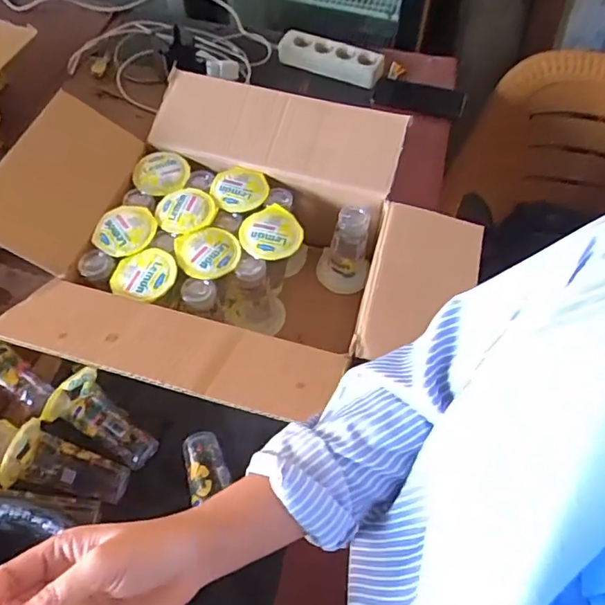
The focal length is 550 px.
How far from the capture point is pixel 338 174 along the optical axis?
719mm

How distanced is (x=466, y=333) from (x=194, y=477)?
34.6 cm

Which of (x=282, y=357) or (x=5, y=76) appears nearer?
(x=282, y=357)

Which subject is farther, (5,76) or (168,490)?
(5,76)

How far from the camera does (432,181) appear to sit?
3.763ft

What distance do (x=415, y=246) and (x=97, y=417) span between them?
17.40 inches

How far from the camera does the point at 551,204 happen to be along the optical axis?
1254mm

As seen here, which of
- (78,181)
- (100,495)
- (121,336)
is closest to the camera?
(121,336)

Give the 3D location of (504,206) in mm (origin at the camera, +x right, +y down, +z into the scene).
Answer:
(468, -221, 1266)

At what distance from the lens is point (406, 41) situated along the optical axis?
1678 mm

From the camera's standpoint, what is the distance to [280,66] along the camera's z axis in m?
1.085

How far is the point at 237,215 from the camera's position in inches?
27.16

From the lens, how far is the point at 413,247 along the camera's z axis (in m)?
0.713

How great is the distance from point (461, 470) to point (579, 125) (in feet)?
3.650

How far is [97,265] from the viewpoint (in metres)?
0.634

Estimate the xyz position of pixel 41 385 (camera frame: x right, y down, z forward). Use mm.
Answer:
(-315, 101, 661)

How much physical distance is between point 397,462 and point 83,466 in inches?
14.91

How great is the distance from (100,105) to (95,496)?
69.6cm

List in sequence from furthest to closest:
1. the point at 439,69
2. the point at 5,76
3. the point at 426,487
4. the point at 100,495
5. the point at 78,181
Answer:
1. the point at 439,69
2. the point at 5,76
3. the point at 78,181
4. the point at 100,495
5. the point at 426,487

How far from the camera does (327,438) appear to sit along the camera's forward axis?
0.371 meters

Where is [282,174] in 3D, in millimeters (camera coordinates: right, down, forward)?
(-26, -169, 722)

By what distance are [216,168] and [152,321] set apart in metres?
0.268

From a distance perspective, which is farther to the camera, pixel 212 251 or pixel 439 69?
pixel 439 69
